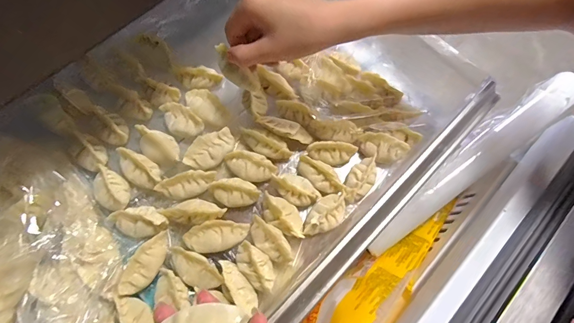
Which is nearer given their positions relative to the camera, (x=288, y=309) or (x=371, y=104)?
(x=288, y=309)

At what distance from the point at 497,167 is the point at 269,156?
27.0 centimetres

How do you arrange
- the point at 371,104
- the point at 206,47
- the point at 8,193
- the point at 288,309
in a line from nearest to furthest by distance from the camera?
the point at 288,309
the point at 8,193
the point at 371,104
the point at 206,47

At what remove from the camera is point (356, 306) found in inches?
12.14

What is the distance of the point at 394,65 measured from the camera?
0.394 meters

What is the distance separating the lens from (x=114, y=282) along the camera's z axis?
0.324m

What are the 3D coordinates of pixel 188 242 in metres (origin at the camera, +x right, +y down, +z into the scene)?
(-0.101, 0.083, 0.348)

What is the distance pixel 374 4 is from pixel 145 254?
30.7 centimetres

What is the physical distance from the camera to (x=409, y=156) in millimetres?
396

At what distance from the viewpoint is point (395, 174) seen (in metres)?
0.399

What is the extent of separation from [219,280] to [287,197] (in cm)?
10.7

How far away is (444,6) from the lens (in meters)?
0.283

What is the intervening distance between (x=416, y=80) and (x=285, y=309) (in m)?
0.285

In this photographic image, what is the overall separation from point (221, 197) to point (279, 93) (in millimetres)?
143

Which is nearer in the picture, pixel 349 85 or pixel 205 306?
pixel 205 306

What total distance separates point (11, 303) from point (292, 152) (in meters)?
0.293

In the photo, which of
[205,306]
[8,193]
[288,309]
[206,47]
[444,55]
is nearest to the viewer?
[205,306]

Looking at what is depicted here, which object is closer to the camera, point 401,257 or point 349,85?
point 401,257

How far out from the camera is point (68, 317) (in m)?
0.299

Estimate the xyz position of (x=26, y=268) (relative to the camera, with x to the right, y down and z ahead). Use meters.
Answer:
(-0.232, 0.096, 0.305)

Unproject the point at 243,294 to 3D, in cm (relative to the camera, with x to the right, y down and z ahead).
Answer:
(-4.1, 12.6, 32.3)

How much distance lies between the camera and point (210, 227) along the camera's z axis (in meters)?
0.344

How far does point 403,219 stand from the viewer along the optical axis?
374mm
